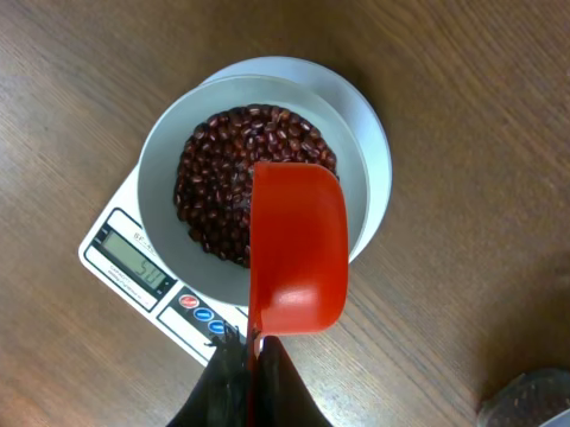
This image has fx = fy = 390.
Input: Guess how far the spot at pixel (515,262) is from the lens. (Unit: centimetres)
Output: 28.1cm
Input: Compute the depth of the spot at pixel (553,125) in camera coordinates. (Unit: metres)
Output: 0.261m
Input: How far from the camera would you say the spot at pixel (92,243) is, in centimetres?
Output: 27.7cm
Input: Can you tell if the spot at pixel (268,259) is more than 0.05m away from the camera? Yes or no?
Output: yes
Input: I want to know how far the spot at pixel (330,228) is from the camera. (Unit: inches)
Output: 4.0in
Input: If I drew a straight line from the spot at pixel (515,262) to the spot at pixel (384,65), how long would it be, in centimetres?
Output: 16.5cm
